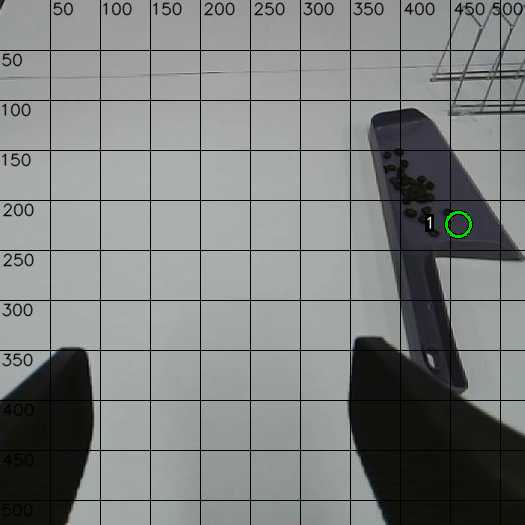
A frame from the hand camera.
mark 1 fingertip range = 16.1 inches
